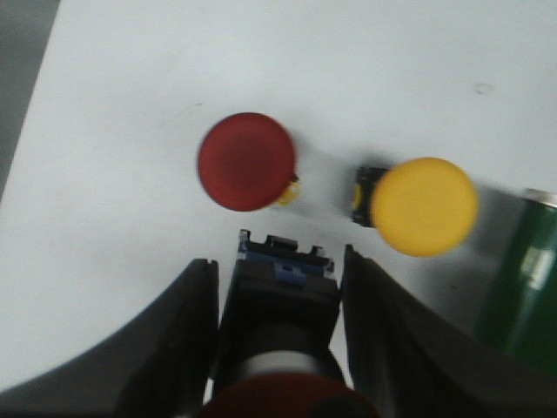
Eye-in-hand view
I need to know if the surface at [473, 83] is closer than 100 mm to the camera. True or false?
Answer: false
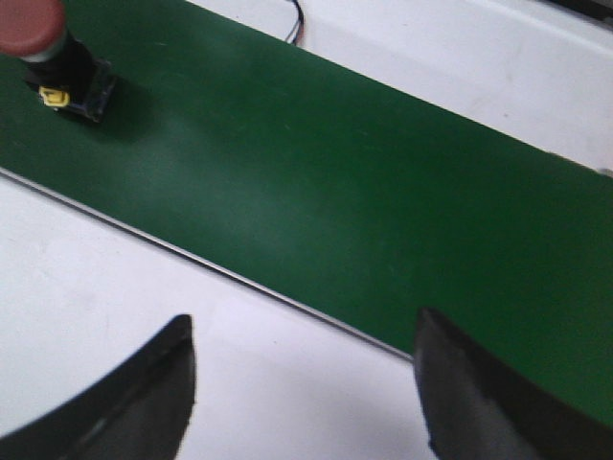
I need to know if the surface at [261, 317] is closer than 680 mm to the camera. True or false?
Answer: true
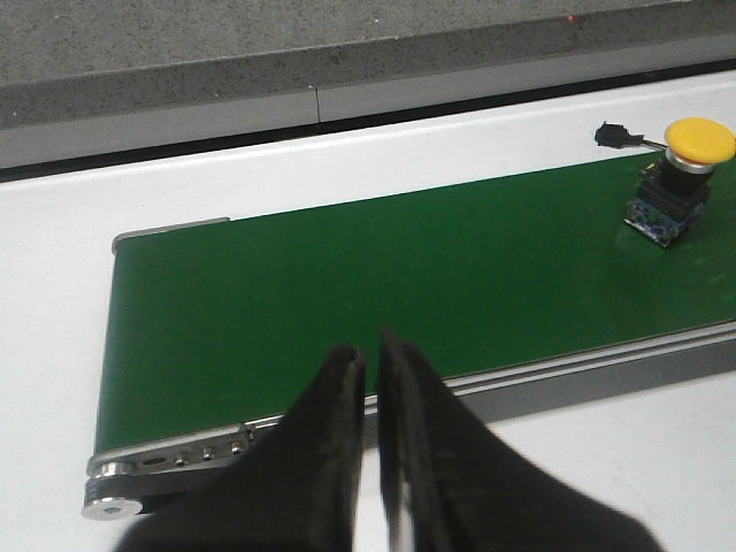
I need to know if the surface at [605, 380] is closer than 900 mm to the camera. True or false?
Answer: true
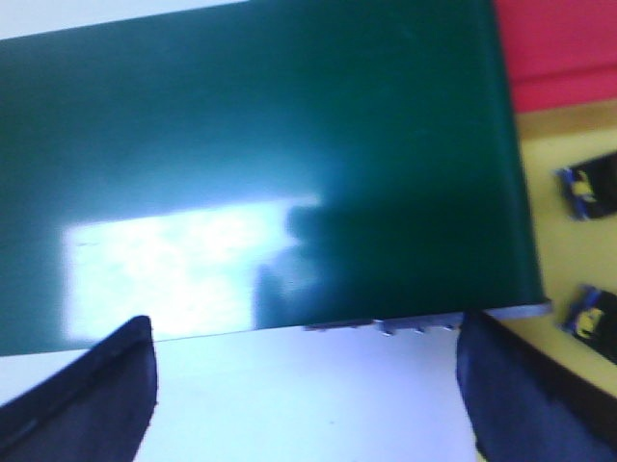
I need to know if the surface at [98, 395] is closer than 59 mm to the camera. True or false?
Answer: false
